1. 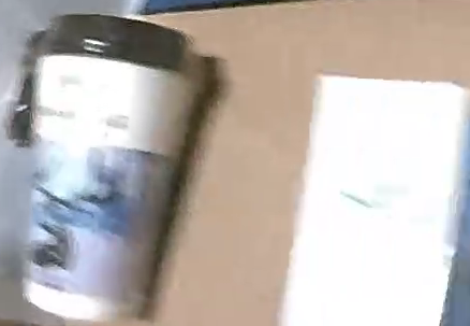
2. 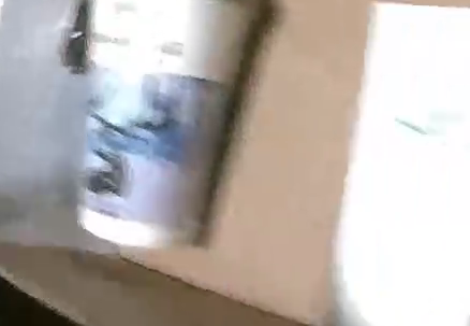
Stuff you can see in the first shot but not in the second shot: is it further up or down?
up
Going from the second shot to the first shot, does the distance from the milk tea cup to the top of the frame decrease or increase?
increase
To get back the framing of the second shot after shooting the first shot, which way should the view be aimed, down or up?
down
